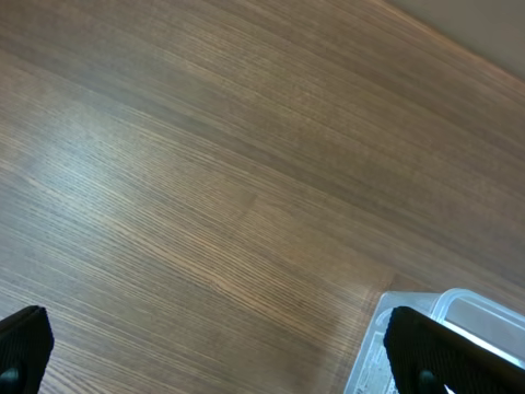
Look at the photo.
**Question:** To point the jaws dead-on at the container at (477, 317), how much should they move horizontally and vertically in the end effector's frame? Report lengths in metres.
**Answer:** right: 0.265m, down: 0.199m

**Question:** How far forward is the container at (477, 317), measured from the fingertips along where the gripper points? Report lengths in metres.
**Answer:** 0.203m

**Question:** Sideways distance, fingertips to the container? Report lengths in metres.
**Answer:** right: 0.265m

